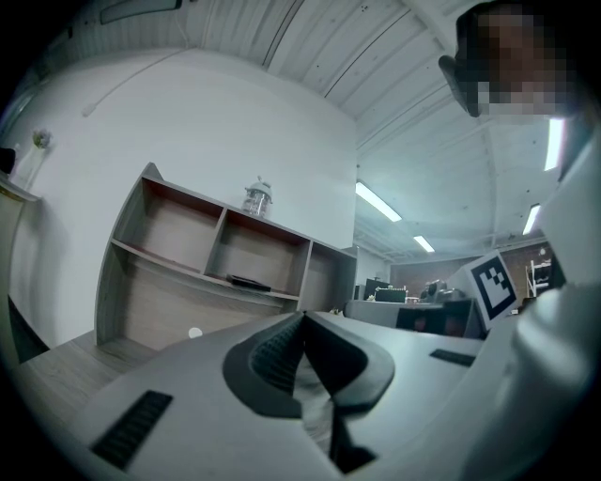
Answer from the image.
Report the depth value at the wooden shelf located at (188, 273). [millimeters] Its depth is about 312 mm.
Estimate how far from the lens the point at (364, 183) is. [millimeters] I'd say 1657 mm.
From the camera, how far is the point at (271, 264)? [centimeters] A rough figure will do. I'd estimate 56 cm.
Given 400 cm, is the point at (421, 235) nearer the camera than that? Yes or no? yes
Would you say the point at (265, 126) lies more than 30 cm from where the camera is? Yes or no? yes
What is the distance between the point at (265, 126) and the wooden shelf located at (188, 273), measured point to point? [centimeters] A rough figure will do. They're about 83 cm apart.
